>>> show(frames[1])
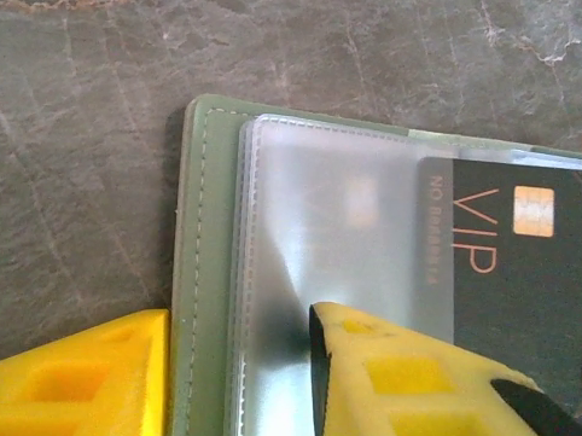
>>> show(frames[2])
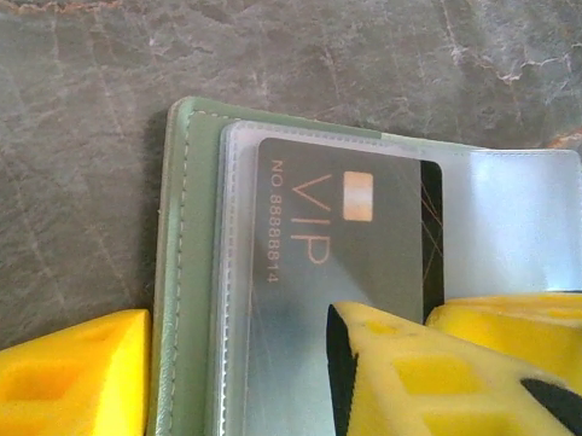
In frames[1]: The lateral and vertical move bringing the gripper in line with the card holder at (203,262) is 0.008 metres to the left and 0.013 metres up.
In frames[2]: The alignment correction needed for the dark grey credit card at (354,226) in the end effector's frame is 0.024 metres to the right and 0.011 metres up.
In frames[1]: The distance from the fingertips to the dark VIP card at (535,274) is 0.086 metres.
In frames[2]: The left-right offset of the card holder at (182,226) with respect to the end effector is 0.012 metres to the left.
